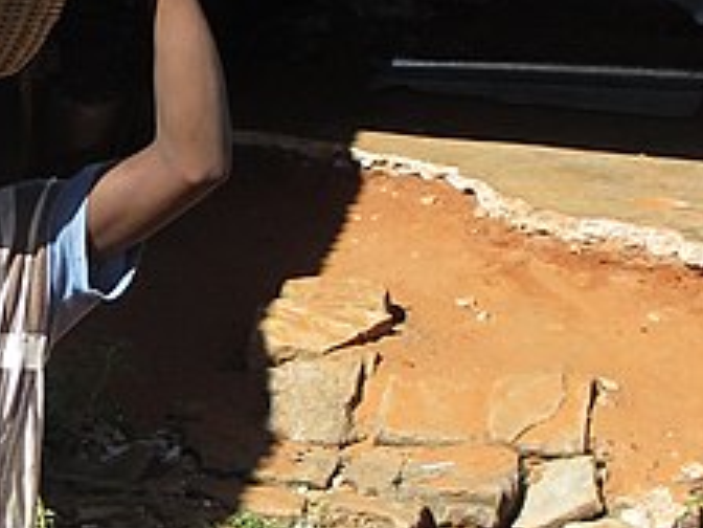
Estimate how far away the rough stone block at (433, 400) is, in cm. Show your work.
Edge pixels: (364, 407), (488, 406)
Physical span ~ 39.6 cm
Apparent span = sqrt((488 - 364)**2 + (407 - 406)**2) = 124 px
Focal length ~ 2230 px
Distance from the camera = focal length * physical span / apparent span = 2230 * 39.6 / 124 = 712.2 cm
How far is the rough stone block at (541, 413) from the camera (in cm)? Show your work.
Edge pixels: (487, 415), (592, 414)
Physical span ~ 33.2 cm
Apparent span = sqrt((592 - 487)**2 + (415 - 414)**2) = 105 px
Distance from the camera = focal length * physical span / apparent span = 2230 * 33.2 / 105 = 705.1 cm
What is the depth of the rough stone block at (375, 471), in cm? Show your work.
Edge pixels: (340, 472), (402, 472)
Physical span ~ 18.6 cm
Apparent span = 402 - 340 = 62 px
Distance from the camera = focal length * physical span / apparent span = 2230 * 18.6 / 62 = 669.0 cm
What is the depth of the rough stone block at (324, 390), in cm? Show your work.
Edge pixels: (264, 387), (364, 387)
Physical span ~ 31.5 cm
Apparent span = 364 - 264 = 100 px
Distance from the camera = focal length * physical span / apparent span = 2230 * 31.5 / 100 = 702.5 cm
